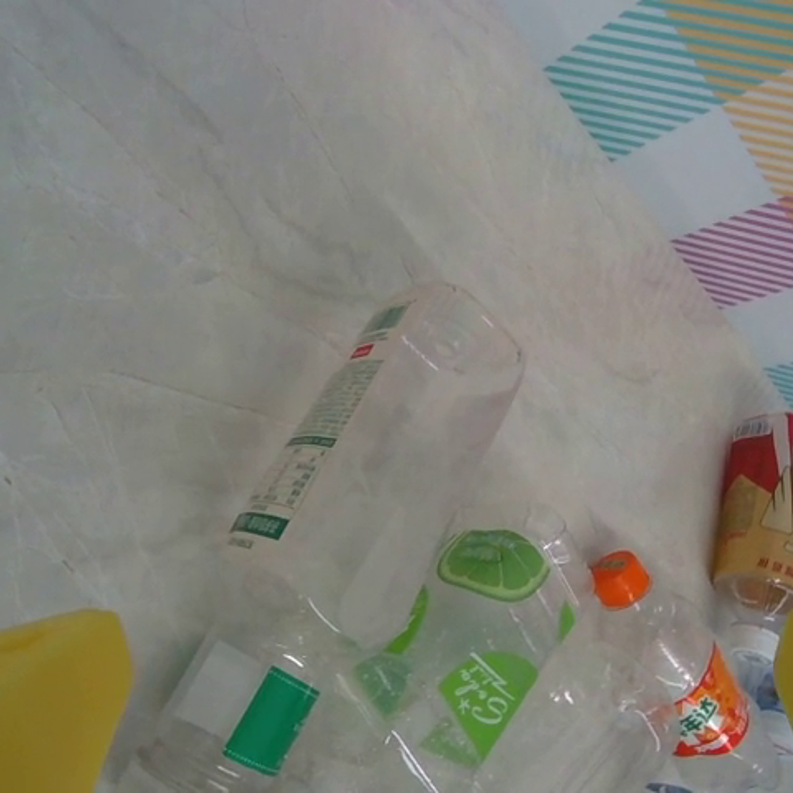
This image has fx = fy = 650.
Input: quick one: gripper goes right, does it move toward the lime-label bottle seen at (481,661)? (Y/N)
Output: Y.
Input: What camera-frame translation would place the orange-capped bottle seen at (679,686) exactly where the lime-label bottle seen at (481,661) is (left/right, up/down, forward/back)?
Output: 4.4 inches to the left, 2.3 inches up and 4.2 inches back.
